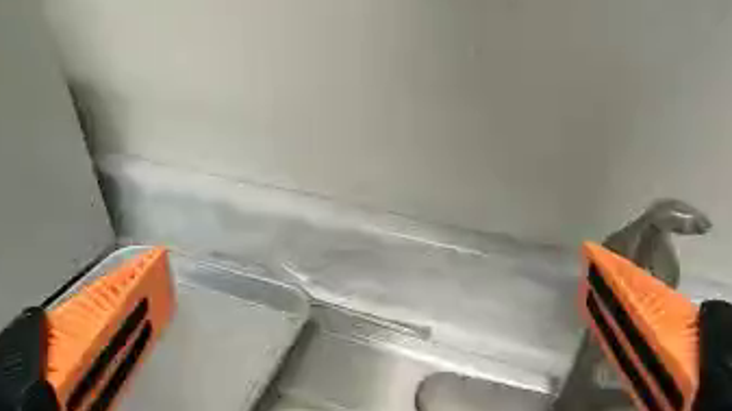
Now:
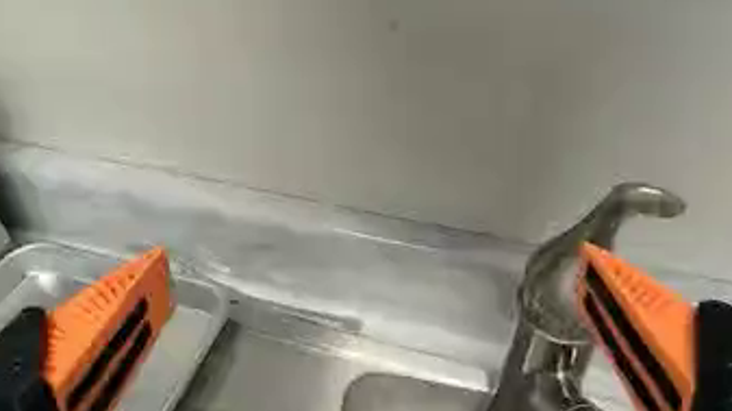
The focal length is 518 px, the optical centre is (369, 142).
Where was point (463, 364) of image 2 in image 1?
[527, 368]
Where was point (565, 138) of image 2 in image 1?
[626, 155]
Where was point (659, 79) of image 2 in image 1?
[708, 102]
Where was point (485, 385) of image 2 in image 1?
[547, 388]
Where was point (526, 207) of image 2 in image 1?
[588, 221]
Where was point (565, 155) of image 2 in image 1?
[625, 171]
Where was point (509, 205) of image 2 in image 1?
[572, 218]
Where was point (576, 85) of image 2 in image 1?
[636, 107]
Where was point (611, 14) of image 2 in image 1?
[666, 46]
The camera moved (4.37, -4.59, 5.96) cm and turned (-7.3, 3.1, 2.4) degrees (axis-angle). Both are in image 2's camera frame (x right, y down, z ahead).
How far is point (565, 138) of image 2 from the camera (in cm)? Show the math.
Same point in image 1: (626, 155)
Lens distortion: small
Without the rotation = (626, 155) rotated by (7.3, -3.1, -2.4) degrees = (592, 79)
Disparity in y = 79 - 138 = -59 px
Pixels from centre = 79 - 142 = -63 px
Depth = (focal length * move down - pixels from centre * move ahead) / disparity = (518 * (-4.59) - (-63) * 5.96) / (-59) = (-2377.62 - (-375.48)) / (-59) = -2002.14 / (-59) = 33.9 cm
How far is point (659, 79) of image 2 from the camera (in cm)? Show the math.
Same point in image 1: (708, 102)
Lens distortion: small
Without the rotation = (708, 102) rotated by (7.3, -3.1, -2.4) degrees = (672, 24)
Disparity in y = 24 - 79 = -55 px
Pixels from centre = 24 - 142 = -118 px
Depth = (focal length * move down - pixels from centre * move ahead) / disparity = (518 * (-4.59) - (-118) * 5.96) / (-55) = (-2377.62 - (-703.28)) / (-55) = -1674.34 / (-55) = 30.4 cm
